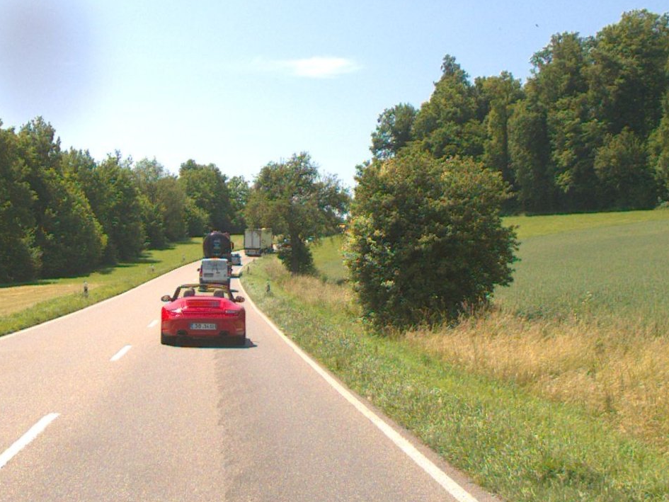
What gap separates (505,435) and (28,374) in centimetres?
996

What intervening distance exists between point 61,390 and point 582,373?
825 cm

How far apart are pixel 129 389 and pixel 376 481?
7.19 m

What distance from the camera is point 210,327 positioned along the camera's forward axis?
23.3m

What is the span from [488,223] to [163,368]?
18178 millimetres

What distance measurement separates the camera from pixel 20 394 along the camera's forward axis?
48.6ft

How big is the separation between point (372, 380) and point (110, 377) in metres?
4.01

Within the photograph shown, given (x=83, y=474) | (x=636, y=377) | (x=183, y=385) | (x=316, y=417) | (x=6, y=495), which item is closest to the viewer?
(x=6, y=495)

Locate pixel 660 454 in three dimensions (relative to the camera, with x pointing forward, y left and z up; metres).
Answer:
(11.50, -3.19, -1.91)

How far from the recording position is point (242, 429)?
38.0 ft

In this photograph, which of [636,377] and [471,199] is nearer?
[636,377]

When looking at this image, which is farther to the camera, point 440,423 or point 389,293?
point 389,293

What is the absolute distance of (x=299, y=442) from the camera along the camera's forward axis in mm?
10764

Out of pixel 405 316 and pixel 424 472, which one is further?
pixel 405 316

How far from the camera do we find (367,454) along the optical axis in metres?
10.1

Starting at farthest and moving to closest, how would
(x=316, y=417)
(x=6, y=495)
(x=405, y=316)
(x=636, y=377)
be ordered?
1. (x=405, y=316)
2. (x=636, y=377)
3. (x=316, y=417)
4. (x=6, y=495)

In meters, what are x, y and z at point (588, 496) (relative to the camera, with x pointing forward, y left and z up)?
(7.23, -1.57, -1.46)

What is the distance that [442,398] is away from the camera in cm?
1338

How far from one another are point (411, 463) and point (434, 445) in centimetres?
91

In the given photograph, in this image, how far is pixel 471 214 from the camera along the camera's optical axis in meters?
35.0

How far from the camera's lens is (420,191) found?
33935 mm

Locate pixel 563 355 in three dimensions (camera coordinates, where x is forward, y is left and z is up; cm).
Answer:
(2174, -425, -187)

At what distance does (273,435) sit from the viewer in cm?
1104
